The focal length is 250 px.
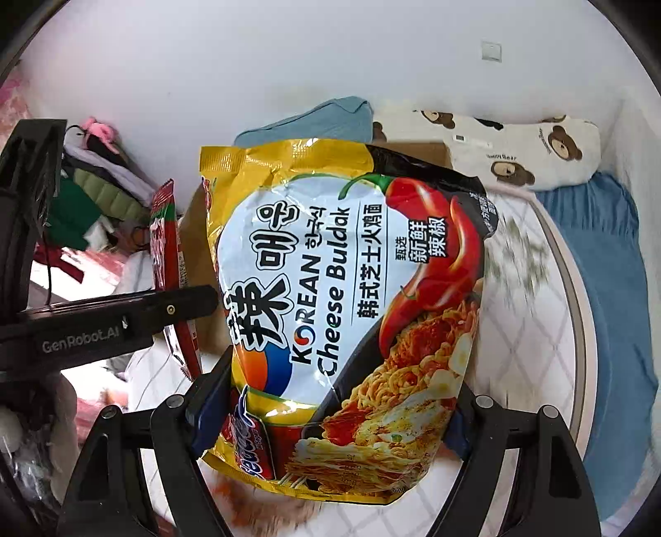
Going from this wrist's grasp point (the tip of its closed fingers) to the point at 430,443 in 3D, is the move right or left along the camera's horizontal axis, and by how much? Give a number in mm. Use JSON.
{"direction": "right", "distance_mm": 35}

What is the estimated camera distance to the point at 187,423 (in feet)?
0.207

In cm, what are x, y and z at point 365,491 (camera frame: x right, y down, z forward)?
(1.5, 8.8, 7.8)

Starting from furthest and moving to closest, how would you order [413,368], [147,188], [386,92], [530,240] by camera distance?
[147,188] → [386,92] → [530,240] → [413,368]

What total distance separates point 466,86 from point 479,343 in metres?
0.979

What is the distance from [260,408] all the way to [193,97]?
55.25 inches

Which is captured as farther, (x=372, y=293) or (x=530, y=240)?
(x=530, y=240)

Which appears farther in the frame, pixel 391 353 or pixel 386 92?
pixel 386 92

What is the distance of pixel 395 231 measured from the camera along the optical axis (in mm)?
68

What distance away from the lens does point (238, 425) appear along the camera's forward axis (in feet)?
0.257

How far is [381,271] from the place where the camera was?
0.068 m

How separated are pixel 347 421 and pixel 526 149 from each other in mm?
1046

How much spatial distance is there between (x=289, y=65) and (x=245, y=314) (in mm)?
1107

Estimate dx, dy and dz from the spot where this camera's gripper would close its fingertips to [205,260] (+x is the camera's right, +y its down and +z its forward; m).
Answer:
(-0.179, -0.065, 0.211)

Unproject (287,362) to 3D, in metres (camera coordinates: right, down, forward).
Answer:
(-0.012, 0.024, 0.071)

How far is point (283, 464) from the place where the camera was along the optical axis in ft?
0.255

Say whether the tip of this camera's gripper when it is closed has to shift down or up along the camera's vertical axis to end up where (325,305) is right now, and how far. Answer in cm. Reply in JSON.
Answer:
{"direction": "up", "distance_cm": 3.0}

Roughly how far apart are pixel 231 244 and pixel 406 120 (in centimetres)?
101.5

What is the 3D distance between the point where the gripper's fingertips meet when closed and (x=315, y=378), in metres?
0.059

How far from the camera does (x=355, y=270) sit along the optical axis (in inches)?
2.72

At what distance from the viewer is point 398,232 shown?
6.8 cm

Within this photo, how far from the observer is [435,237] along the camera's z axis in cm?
6.7

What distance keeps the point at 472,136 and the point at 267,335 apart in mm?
1036

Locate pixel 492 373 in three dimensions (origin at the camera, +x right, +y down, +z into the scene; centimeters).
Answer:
(18.5, 10.6, 23.2)

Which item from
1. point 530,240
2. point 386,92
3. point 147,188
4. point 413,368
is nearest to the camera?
point 413,368

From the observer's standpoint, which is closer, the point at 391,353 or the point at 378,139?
the point at 391,353

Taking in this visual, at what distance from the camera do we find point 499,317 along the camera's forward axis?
25.8 cm
